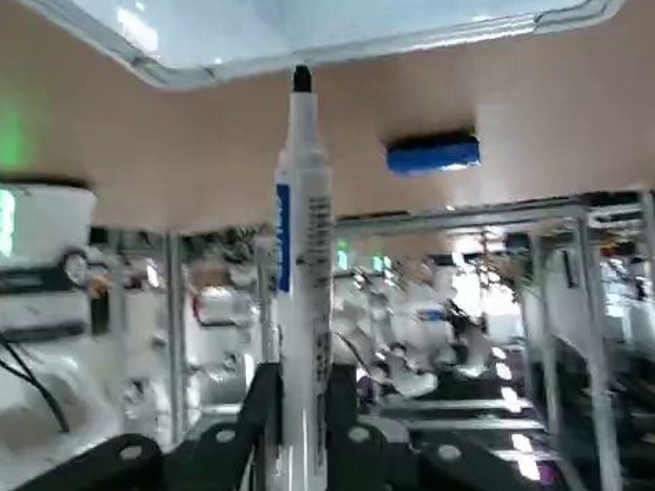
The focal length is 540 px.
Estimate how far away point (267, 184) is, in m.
0.826
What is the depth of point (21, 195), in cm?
68.2
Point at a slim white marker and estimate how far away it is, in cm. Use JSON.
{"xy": [304, 293], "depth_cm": 13.9}
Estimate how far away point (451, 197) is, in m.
1.089
